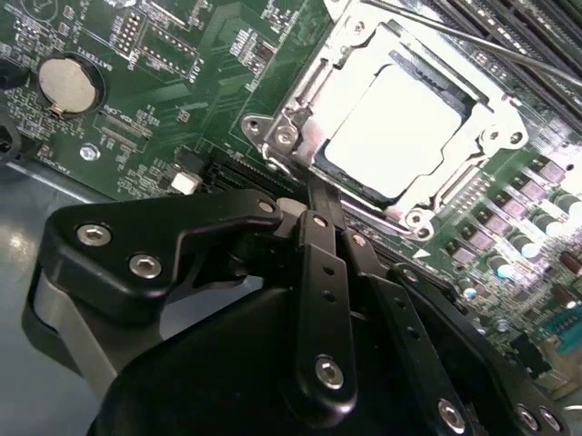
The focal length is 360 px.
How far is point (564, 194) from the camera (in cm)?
16.5
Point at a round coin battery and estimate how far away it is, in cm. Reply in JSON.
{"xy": [67, 87], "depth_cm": 13.3}
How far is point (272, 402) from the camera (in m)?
0.061
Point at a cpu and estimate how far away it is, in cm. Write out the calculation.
Position in the image: (396, 136)
Edges: (362, 182), (429, 90)
Size in pixels = √((429 − 362)² + (182 − 90)²) = 114 px
True size ≈ 4.3 cm
Distance = focal length × true size ÷ size in pixels = 360 × 4.3 ÷ 114 = 13.6 cm
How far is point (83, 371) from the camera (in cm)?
6.8
